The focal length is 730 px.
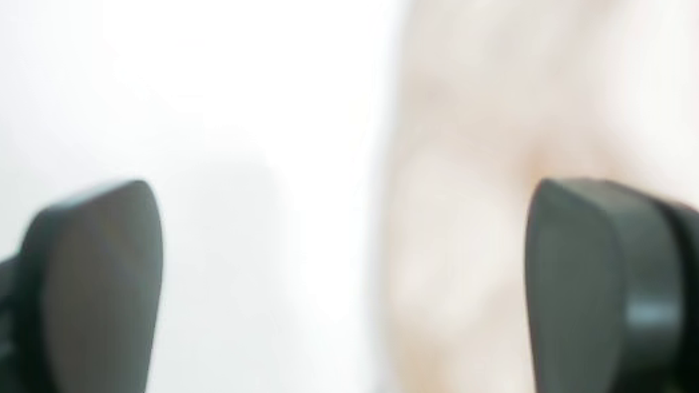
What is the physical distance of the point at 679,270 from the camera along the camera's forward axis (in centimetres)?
7.9

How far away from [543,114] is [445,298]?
6.4 centimetres

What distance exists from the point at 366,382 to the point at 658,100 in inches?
4.79

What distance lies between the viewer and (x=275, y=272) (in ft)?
0.682

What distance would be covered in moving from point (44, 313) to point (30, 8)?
18.7 centimetres

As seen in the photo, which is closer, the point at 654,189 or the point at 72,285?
the point at 72,285

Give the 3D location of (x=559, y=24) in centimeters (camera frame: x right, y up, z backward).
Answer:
(6.5, 5.2, -23.0)

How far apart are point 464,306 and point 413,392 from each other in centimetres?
2.8

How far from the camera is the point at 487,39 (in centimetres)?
22.9

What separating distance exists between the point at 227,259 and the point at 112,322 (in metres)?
0.113

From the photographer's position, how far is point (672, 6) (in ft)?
0.758

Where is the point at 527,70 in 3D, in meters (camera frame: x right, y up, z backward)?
(0.054, 0.038, -0.225)

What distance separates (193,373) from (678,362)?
14.8 centimetres

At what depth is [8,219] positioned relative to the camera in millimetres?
215

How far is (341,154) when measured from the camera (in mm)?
219

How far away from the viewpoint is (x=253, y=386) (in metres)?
0.197

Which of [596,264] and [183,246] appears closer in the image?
[596,264]

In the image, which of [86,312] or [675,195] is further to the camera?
[675,195]

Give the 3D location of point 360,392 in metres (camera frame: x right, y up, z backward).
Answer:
(0.003, -0.054, -0.195)

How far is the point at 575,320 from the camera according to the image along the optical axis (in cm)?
9.0

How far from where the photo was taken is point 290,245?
21.0cm
